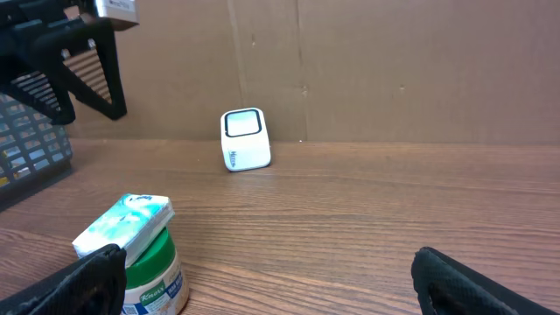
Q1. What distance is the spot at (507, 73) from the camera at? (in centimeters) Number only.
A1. 47.5

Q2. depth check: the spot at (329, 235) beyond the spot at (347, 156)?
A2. no

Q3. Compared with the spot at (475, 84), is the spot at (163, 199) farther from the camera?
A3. no

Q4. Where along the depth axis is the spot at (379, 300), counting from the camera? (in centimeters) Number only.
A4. 27.4

